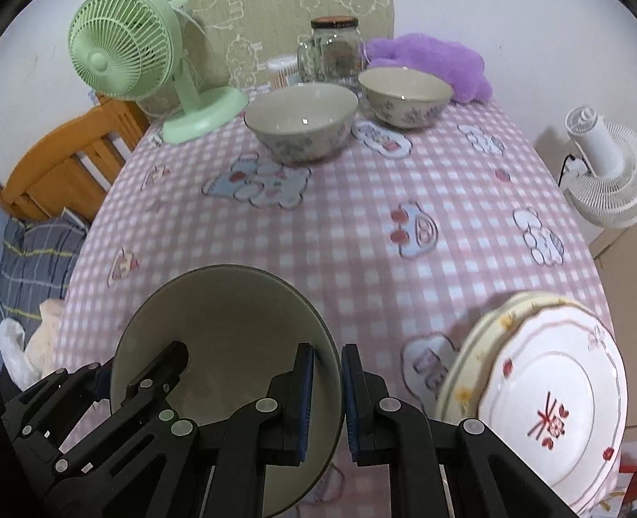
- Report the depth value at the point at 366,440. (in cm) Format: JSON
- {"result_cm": 6.1}
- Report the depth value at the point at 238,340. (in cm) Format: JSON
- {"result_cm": 13.8}
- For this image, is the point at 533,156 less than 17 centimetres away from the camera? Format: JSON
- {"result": false}
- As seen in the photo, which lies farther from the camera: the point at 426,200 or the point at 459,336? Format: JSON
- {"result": "point at 426,200"}
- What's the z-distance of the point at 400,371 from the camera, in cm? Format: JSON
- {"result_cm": 18.6}
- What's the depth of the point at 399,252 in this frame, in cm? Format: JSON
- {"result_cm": 23.8}
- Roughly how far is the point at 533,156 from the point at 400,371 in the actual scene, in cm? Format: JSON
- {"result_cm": 38.2}
